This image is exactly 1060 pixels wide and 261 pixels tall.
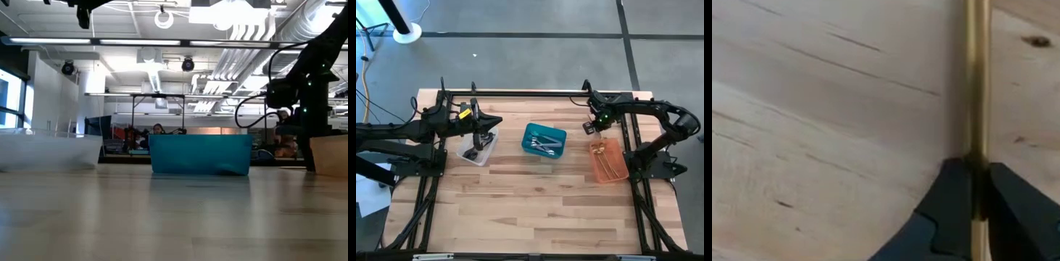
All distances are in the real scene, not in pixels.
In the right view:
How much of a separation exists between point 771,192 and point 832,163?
17 mm

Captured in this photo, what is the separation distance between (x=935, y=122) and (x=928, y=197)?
0.02 metres

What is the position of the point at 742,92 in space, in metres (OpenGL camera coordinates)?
(-0.032, 0.009, -0.097)

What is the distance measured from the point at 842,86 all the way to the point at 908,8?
23mm

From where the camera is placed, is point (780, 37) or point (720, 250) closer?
point (780, 37)

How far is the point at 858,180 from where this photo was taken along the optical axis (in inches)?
4.01

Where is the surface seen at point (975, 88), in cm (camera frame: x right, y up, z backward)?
(2.0, 0.9, -9.0)

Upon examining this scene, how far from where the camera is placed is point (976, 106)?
0.09 m

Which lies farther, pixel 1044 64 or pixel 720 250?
pixel 720 250

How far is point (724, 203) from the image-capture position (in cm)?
10.8

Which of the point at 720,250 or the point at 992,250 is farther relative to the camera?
the point at 720,250

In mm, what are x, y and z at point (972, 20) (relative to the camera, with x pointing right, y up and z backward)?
(19, 24, -85)

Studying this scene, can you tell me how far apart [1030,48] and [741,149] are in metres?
0.07

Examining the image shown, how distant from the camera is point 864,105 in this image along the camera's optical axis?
0.10 meters

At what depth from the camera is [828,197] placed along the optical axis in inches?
4.11

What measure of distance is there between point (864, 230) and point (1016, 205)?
4.4 cm

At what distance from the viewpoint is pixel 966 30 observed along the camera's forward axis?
0.09 meters

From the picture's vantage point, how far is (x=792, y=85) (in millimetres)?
95

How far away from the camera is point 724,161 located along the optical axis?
4.10 inches

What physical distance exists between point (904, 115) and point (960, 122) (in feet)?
0.04

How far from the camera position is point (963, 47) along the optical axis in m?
0.09
